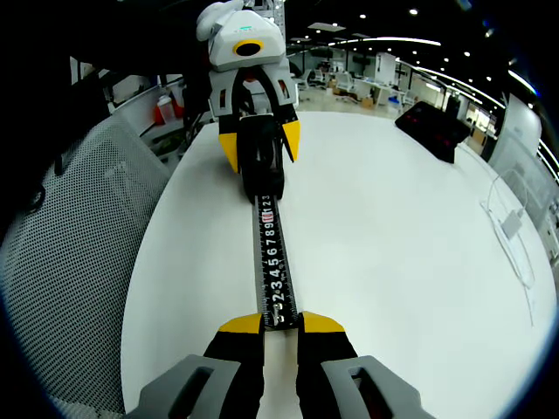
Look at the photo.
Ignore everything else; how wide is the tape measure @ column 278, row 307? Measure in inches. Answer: Something like 1.0 in.
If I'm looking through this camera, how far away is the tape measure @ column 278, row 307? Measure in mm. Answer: 119 mm or so.
